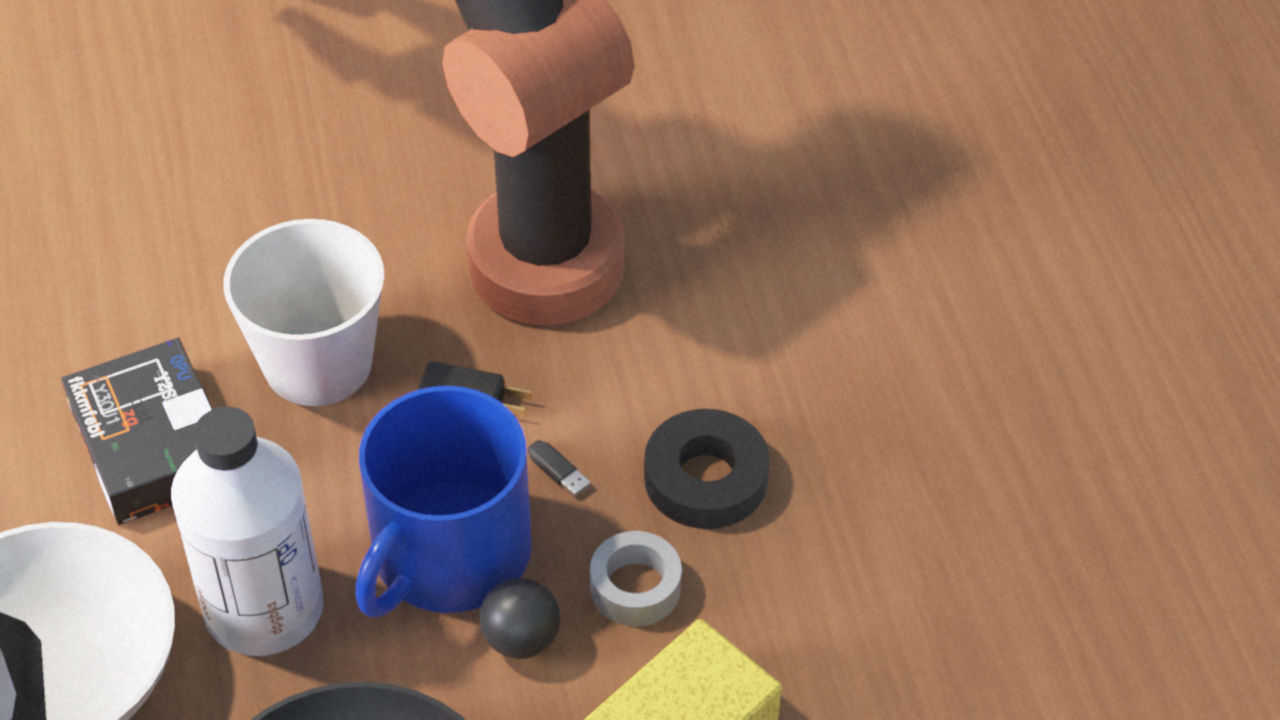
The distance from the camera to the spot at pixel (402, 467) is 1.24 meters.
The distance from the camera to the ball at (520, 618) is 1.17 meters.
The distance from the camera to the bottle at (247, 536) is 1.12 meters.
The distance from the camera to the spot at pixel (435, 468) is 1.26 meters.
